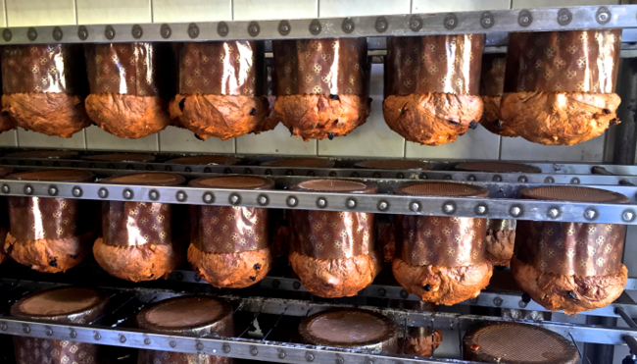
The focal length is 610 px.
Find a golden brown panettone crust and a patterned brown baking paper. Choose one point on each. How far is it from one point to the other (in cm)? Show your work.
Golden brown panettone crust: pixel (560, 116), depth ≈ 90.8 cm
Patterned brown baking paper: pixel (563, 61), depth ≈ 90.0 cm
Offset in the image plane ≈ 8.0 cm
Depth offset = 90.8 - 90.0 = 0.8 cm
Distance = sqrt(offset in the image plane^2 + depth offset^2) = sqrt(8.0^2 + 0.8^2) = 8.0 cm
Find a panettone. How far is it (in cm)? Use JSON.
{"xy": [570, 254], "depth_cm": 93.2}
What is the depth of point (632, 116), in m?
1.205
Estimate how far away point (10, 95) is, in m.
1.075
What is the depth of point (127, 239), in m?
1.053
